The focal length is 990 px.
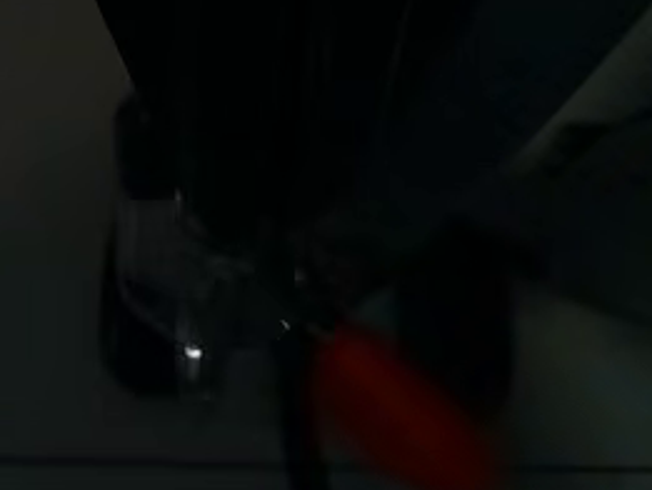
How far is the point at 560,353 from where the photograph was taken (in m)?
0.68

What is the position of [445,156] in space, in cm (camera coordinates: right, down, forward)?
(0.9, -0.7, 8.1)

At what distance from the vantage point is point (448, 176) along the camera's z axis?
82 millimetres

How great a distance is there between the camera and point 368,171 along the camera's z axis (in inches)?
3.20

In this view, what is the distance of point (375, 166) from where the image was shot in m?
0.08

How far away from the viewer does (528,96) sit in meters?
0.08

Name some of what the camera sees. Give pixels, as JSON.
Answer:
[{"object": "red tag", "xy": [390, 411]}]

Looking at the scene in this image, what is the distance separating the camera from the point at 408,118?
0.08 metres

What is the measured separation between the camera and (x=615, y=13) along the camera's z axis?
7.3cm

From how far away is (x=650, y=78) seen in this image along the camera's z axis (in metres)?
0.74
